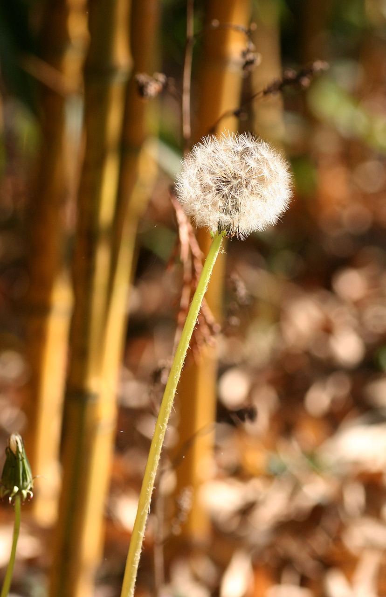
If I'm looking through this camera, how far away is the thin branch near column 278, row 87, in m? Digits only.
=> 0.389
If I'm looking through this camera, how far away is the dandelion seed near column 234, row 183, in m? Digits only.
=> 0.313
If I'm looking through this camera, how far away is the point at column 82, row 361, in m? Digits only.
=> 0.452
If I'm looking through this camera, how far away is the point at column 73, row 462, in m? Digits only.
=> 0.467
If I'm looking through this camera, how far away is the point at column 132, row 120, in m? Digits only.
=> 0.460
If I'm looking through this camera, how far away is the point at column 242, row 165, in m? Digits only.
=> 0.316
